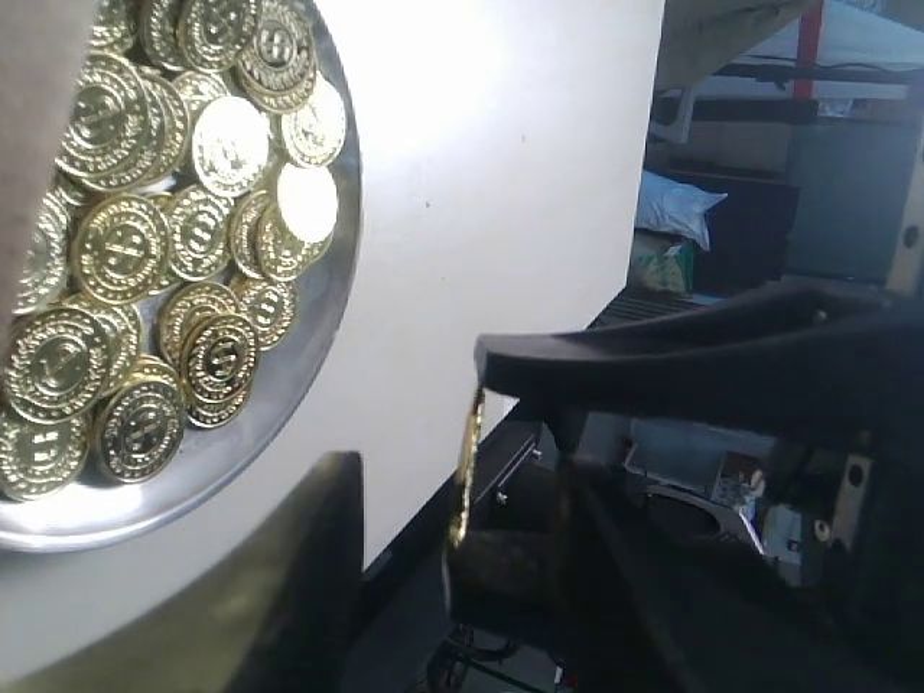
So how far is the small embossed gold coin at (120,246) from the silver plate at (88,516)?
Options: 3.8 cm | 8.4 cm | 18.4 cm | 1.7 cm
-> 8.4 cm
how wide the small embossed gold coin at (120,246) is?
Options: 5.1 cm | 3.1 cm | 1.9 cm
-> 3.1 cm
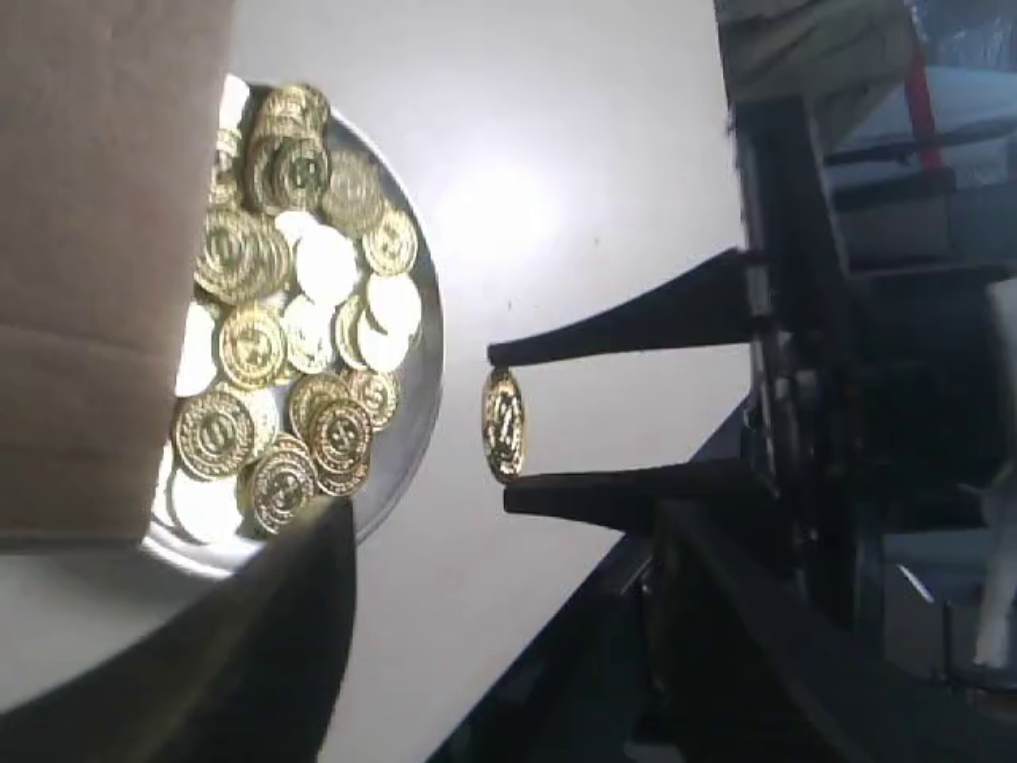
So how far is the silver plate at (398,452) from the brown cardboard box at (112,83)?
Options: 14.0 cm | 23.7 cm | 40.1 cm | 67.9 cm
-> 23.7 cm
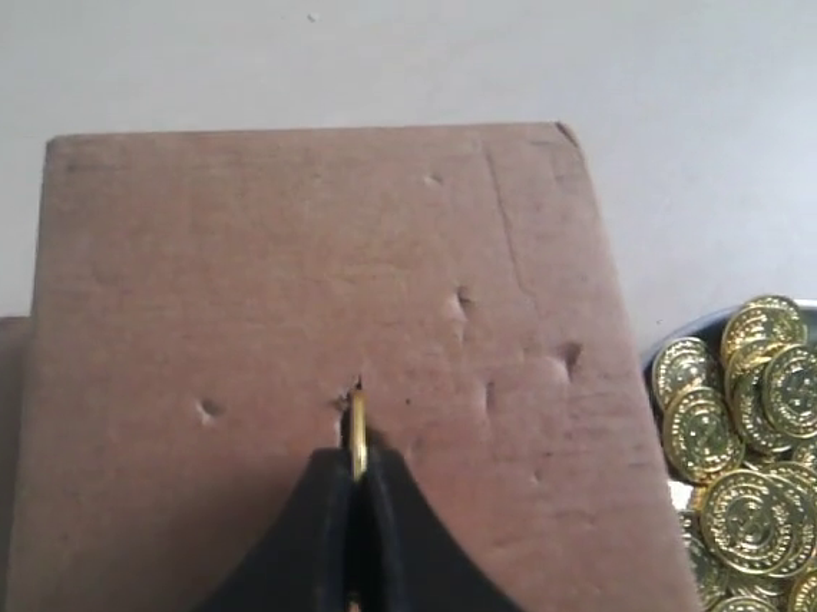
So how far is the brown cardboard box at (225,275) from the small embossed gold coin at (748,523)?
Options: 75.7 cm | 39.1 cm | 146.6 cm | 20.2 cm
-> 20.2 cm
